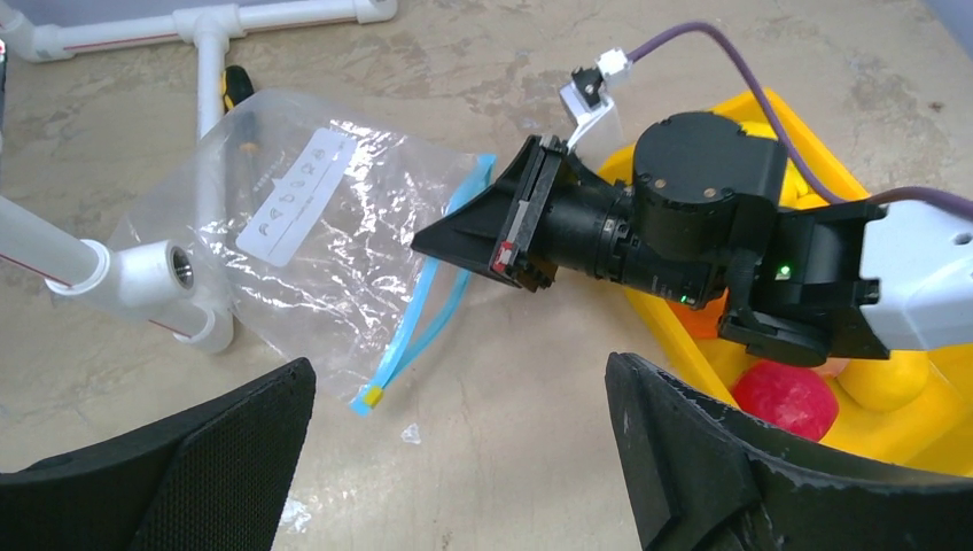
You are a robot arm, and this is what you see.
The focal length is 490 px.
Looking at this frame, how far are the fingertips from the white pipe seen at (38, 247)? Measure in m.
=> The gap is 0.236m.
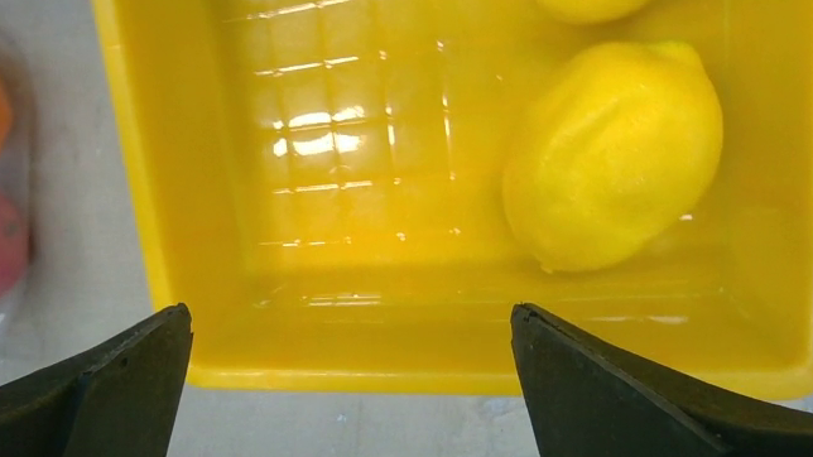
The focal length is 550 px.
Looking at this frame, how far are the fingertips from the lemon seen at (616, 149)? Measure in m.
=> The gap is 0.100m.
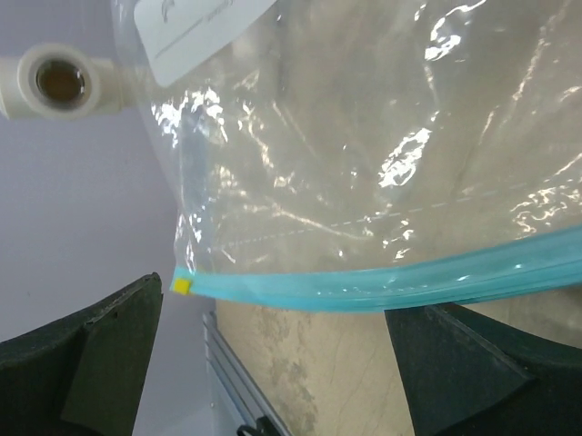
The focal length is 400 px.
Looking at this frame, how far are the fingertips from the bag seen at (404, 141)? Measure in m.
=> The gap is 0.100m.
